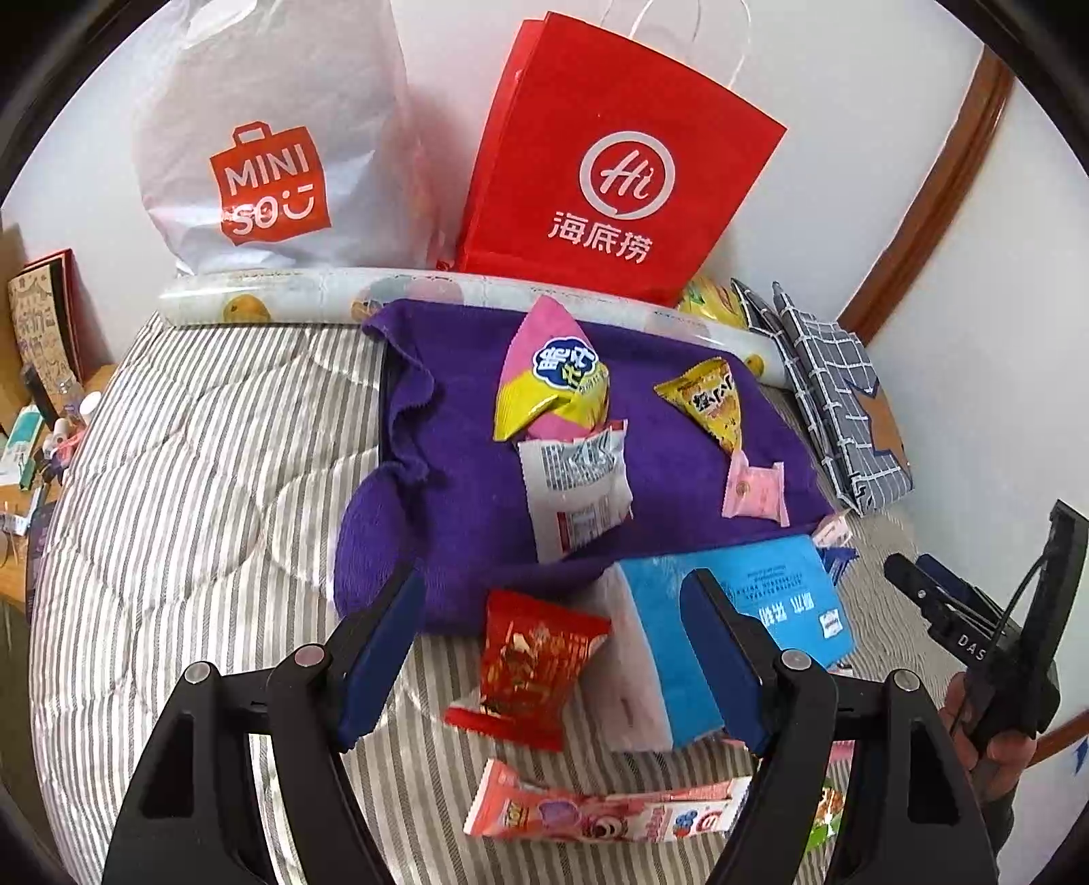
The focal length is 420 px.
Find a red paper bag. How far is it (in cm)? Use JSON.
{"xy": [613, 164], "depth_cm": 27.9}
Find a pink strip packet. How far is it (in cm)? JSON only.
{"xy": [599, 811], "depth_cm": 12.9}
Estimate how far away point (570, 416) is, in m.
0.22
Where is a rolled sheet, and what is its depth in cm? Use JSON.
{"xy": [307, 300], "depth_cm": 25.0}
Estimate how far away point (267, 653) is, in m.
0.15
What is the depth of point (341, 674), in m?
0.07
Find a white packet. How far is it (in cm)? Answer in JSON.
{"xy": [579, 491], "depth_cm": 21.9}
